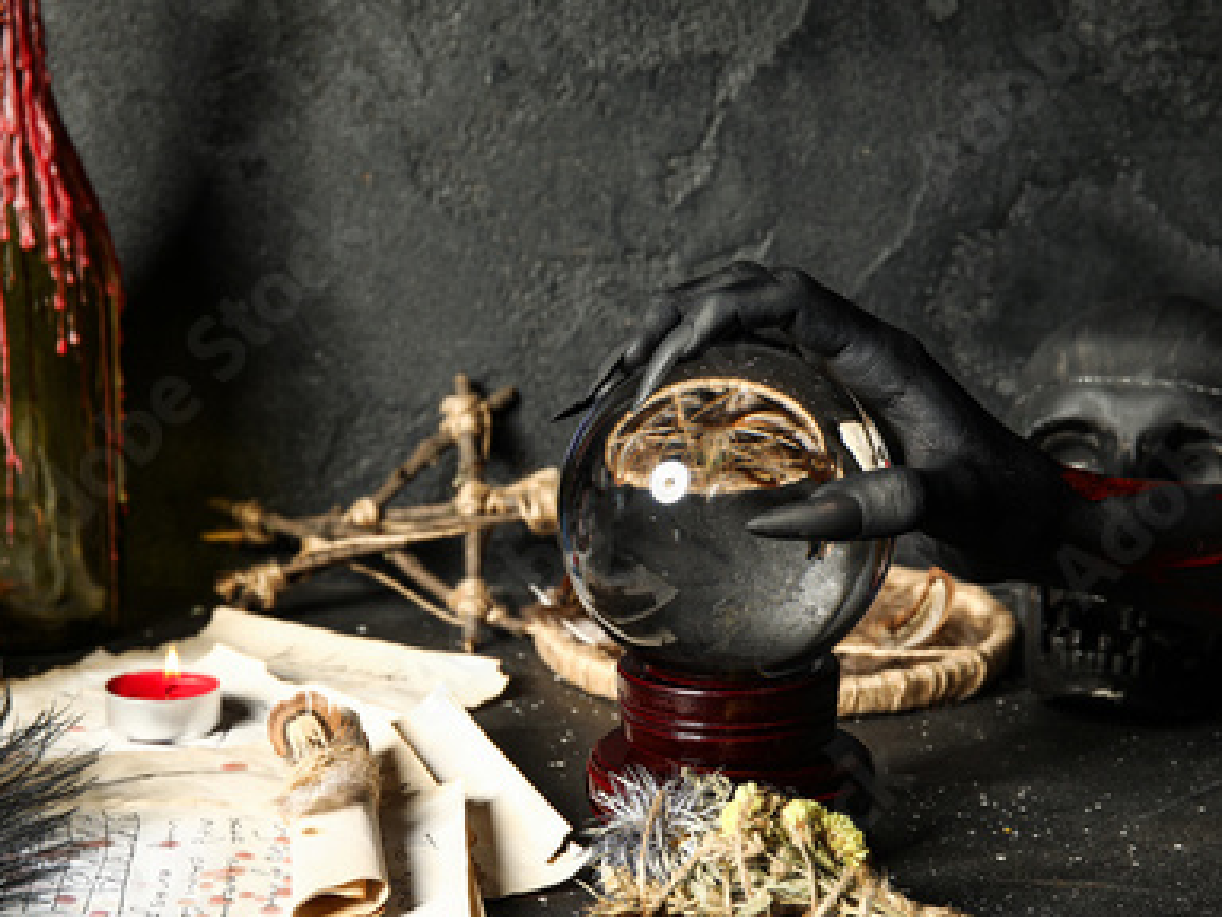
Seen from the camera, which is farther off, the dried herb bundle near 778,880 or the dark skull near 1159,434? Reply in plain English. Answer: Comparing how far the dried herb bundle near 778,880 and the dark skull near 1159,434 are from the camera, the farther is the dark skull.
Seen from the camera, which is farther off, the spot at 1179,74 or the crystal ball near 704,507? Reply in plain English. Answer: Comparing how far the spot at 1179,74 and the crystal ball near 704,507 are from the camera, the farther is the spot at 1179,74.
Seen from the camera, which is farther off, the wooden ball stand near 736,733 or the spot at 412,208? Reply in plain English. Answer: Comparing how far the wooden ball stand near 736,733 and the spot at 412,208 are from the camera, the farther is the spot at 412,208.
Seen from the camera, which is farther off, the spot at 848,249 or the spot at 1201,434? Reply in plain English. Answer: Comparing how far the spot at 848,249 and the spot at 1201,434 are from the camera, the farther is the spot at 848,249.
